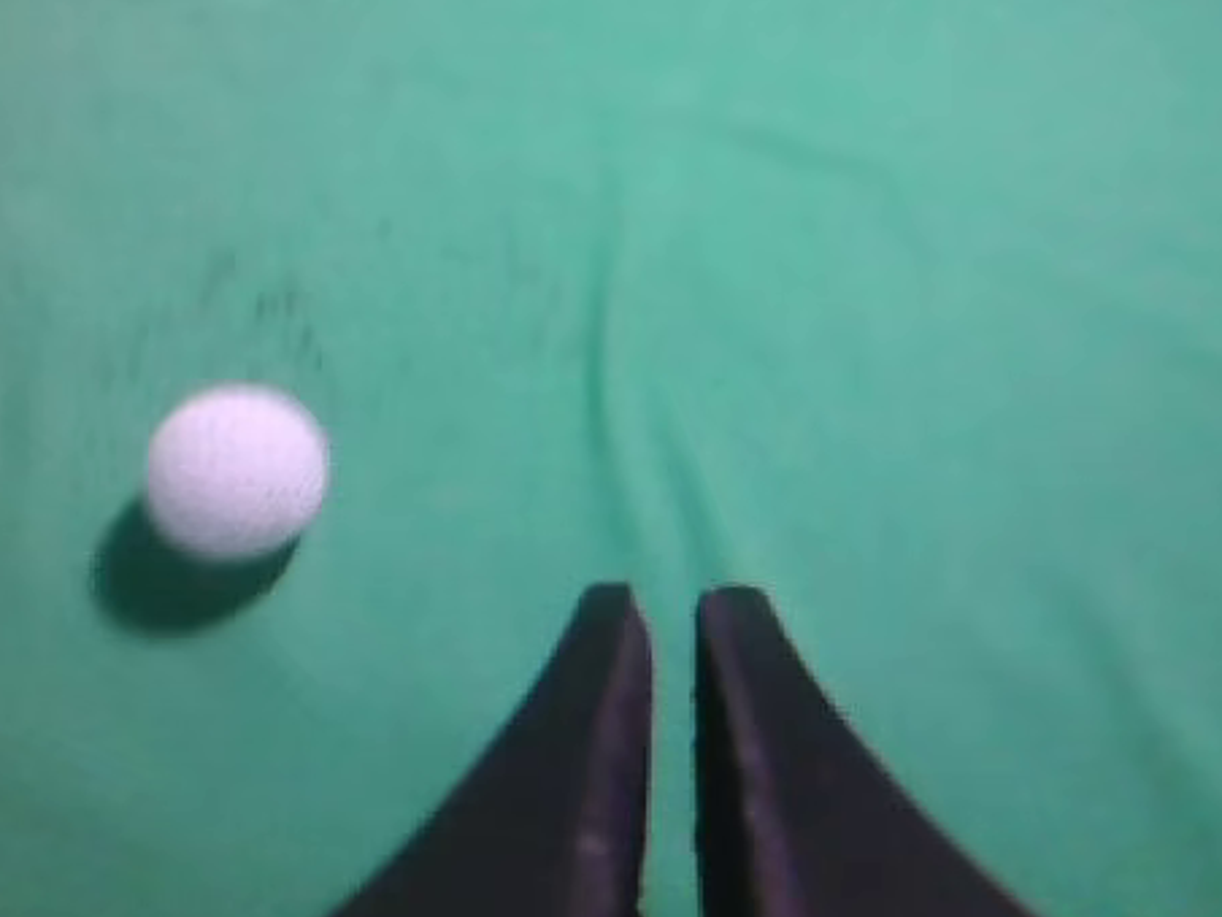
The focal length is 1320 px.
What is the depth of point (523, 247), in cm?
35.4
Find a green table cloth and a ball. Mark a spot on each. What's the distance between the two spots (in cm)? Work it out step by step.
Green table cloth: pixel (898, 158), depth ≈ 37.8 cm
Ball: pixel (239, 463), depth ≈ 28.5 cm
Offset in the image plane ≈ 17.4 cm
Depth offset = 37.8 − 28.5 = 9.3 cm
Distance = √(offset in the image plane² + depth offset²) = √(17.4² + 9.3²) = 19.7 cm
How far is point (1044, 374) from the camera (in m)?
0.35
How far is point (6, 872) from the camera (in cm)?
28.0
